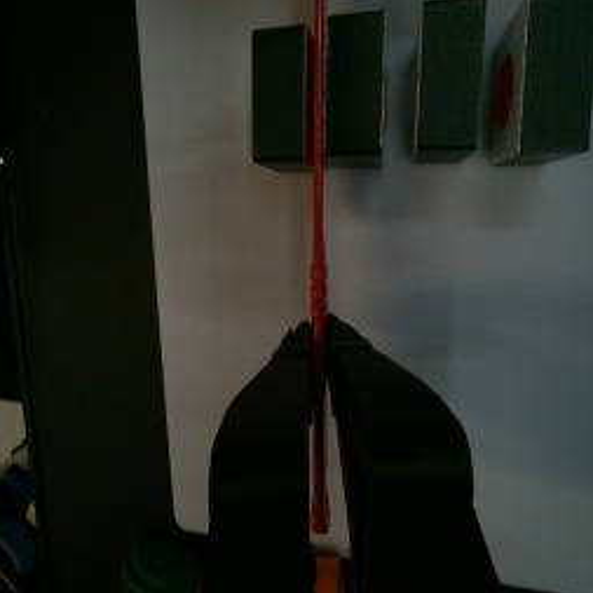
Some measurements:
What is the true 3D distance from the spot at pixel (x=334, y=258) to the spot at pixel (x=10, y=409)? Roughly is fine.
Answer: 23 centimeters
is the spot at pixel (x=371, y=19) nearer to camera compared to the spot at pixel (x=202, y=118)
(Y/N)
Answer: Y
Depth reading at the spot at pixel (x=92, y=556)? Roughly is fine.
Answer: 24 centimeters
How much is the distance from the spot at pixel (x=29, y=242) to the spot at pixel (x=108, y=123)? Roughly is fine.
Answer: 8 centimeters
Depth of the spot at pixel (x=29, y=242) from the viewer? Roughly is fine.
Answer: 22 centimeters
